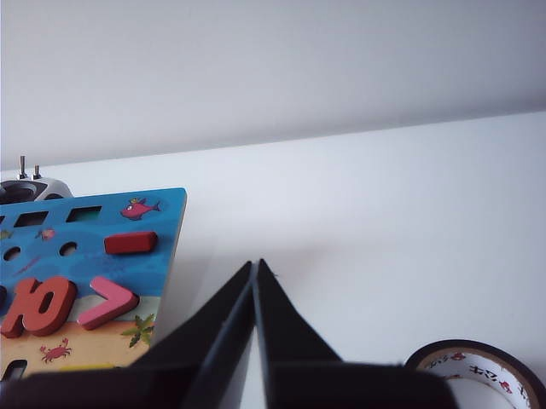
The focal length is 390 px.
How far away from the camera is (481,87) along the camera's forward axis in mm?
495

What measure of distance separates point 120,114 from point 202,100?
0.399 ft

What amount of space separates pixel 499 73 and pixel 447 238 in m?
0.301

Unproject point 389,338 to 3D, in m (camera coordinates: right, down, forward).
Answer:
(0.065, 0.079, 0.226)

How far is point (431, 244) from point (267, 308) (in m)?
0.240

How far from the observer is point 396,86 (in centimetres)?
50.3

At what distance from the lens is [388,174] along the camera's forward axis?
15.87 inches

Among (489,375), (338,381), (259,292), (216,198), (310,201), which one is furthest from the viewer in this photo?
(216,198)

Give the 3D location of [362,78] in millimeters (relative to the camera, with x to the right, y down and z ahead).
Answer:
(108, -160, 500)

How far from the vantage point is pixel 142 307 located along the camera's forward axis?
0.771ft

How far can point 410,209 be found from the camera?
0.341 m

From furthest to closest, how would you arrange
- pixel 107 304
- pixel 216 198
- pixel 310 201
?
pixel 216 198, pixel 310 201, pixel 107 304

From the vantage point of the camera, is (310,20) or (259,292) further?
(310,20)

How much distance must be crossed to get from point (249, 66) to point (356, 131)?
170 millimetres

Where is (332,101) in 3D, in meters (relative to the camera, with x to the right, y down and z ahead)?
(0.073, -0.136, 0.520)

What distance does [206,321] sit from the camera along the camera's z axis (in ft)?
0.265

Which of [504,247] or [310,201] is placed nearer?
[504,247]

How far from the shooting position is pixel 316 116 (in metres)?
0.533

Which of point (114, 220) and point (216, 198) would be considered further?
point (216, 198)

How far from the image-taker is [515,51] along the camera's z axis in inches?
18.44

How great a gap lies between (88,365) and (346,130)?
1.403 ft

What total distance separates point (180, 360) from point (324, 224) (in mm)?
280

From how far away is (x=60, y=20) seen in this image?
0.492 m
